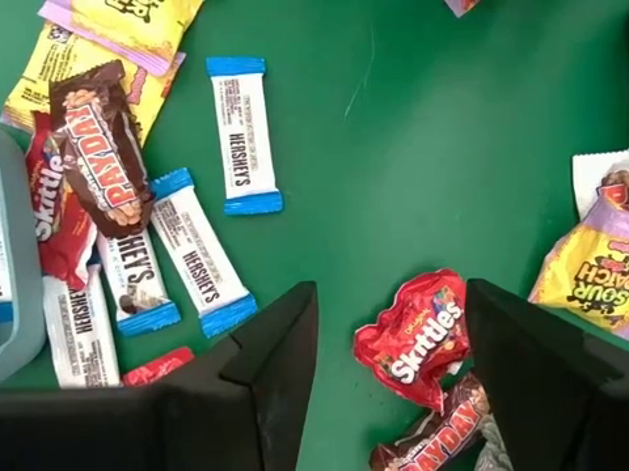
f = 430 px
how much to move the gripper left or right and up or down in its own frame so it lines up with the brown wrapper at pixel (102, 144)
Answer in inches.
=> 5.4 to the left and 0.9 up
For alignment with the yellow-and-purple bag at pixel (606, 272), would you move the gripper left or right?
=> right
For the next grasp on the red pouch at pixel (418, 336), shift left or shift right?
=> right
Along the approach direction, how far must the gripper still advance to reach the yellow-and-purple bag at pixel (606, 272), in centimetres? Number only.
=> 12.3
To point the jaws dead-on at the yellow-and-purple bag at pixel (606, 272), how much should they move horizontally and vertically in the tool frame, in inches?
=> 5.4 to the right and 1.9 down
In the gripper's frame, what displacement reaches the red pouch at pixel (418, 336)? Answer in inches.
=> 1.2 to the right, 3.3 down and 4.4 forward
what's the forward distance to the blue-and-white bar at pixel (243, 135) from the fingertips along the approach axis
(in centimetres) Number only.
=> 15.8
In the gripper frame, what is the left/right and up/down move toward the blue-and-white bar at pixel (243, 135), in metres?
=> 0.072 to the left and 0.023 up
